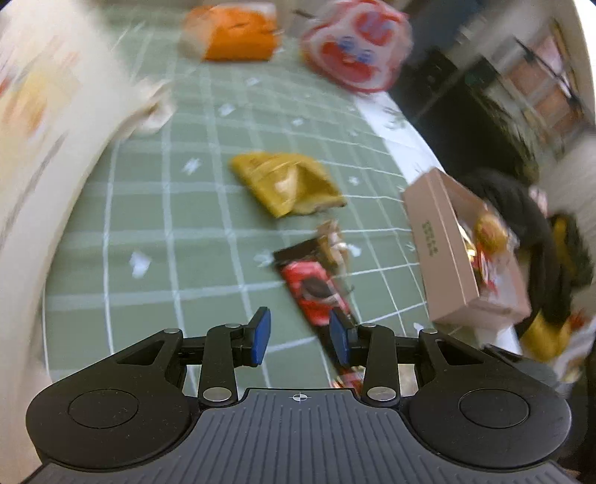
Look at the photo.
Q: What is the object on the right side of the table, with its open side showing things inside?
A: An open cardboard box
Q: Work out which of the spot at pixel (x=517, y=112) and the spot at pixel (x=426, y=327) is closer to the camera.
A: spot at pixel (x=426, y=327)
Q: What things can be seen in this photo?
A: There is a green checked cloth with a shiny yellow packet, a black and red packet, a small clear-wrapped item, an open cardboard box of items, an orange package and a red and white package on or around it, plus a black gripper with blue tips.
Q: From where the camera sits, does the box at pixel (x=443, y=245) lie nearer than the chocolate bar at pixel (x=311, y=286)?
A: No
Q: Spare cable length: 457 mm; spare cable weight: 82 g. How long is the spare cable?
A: The spare cable is 457 mm long.
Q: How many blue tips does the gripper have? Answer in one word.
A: Two
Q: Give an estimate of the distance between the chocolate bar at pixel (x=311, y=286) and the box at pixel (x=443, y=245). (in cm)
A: 17.8
